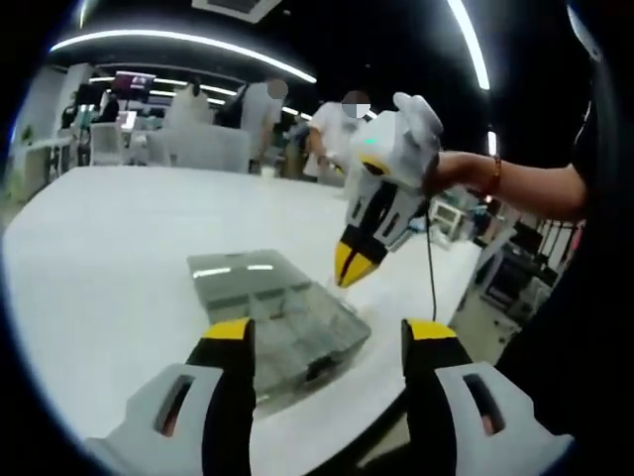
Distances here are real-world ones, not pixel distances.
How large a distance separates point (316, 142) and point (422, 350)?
1.633 m

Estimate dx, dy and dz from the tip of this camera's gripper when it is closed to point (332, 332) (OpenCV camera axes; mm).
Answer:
(10, 64, 93)

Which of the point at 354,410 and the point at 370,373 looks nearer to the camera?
the point at 354,410

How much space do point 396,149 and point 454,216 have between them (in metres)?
1.233

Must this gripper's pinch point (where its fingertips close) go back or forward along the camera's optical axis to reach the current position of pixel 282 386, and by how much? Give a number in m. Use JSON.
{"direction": "forward", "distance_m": 0.030}

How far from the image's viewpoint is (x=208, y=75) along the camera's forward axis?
338.5 centimetres

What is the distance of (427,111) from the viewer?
0.422 feet

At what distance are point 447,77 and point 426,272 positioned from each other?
3.463 metres

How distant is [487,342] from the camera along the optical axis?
1432mm

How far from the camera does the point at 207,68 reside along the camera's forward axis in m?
3.202

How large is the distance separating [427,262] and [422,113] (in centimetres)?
63.2

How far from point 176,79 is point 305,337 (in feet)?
18.120

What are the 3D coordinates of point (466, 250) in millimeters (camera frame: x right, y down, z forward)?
(841, 118, 1057)

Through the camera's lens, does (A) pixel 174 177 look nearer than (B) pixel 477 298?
Yes

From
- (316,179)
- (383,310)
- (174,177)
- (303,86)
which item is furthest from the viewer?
(303,86)

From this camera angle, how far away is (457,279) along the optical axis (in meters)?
0.594

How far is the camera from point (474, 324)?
1703mm

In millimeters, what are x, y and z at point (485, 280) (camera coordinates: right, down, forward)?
(2392, 737, 2412)

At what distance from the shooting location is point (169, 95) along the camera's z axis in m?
2.971

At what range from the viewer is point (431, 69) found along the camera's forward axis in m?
2.271

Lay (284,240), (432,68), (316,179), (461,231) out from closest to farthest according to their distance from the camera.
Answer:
(284,240)
(461,231)
(316,179)
(432,68)

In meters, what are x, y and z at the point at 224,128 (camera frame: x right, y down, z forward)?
(-0.589, -0.594, 1.020)

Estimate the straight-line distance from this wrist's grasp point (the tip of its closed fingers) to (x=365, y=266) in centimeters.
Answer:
9.8

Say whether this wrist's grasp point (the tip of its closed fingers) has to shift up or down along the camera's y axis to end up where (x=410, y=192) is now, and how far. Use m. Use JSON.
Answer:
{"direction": "up", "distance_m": 0.087}

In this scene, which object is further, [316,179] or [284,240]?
[316,179]

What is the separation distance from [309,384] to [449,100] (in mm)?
4332

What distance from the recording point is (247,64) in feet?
10.939
